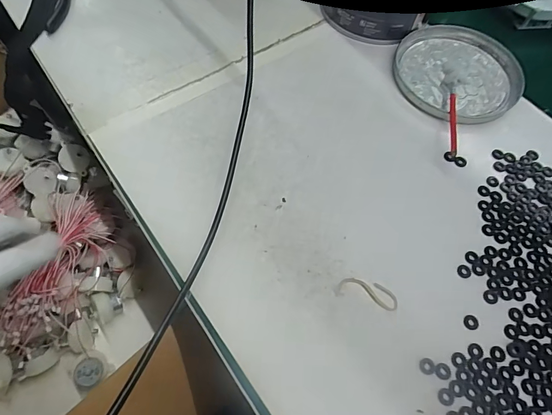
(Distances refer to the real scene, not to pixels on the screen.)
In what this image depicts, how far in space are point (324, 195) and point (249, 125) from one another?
0.10 metres

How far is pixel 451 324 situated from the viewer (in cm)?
27.0

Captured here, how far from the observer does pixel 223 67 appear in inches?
14.85

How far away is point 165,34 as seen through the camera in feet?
1.31

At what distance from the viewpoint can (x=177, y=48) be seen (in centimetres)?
38.9

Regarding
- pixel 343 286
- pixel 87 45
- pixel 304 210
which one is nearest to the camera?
pixel 343 286

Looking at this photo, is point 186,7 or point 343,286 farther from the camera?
point 186,7

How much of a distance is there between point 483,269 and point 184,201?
9.77 inches

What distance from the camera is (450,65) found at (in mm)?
393

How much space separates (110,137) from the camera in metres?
0.33

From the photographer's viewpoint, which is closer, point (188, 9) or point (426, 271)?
point (426, 271)

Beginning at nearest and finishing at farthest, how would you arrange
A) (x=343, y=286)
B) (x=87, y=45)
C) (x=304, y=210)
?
(x=343, y=286)
(x=304, y=210)
(x=87, y=45)

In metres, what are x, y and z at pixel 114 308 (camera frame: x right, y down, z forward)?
(-0.173, 0.108, 0.390)

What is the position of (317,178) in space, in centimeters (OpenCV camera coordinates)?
(3.7, -2.5, 32.5)

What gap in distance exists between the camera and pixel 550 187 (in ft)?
1.07

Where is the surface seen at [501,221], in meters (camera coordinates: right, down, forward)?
(0.191, 0.012, 0.310)

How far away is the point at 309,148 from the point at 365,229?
0.09 m

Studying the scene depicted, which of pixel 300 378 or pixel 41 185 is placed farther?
pixel 41 185

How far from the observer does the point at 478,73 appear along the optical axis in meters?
0.39

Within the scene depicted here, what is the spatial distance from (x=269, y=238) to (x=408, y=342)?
128 millimetres

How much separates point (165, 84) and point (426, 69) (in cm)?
27.4

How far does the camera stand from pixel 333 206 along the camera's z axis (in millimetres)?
313

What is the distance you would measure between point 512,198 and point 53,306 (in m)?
0.43
